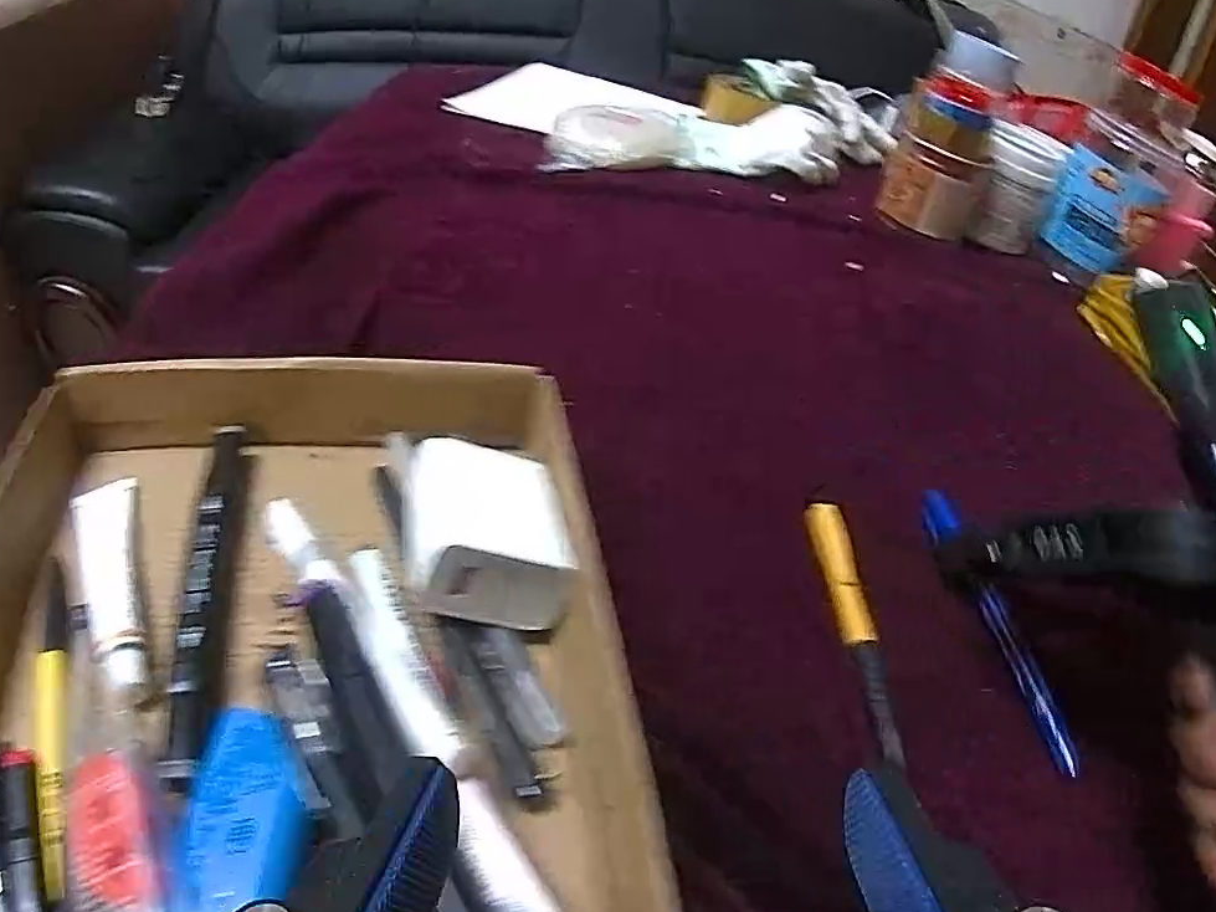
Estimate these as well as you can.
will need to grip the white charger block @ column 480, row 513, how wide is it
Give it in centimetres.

5.4

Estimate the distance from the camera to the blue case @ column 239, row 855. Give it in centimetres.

16.0

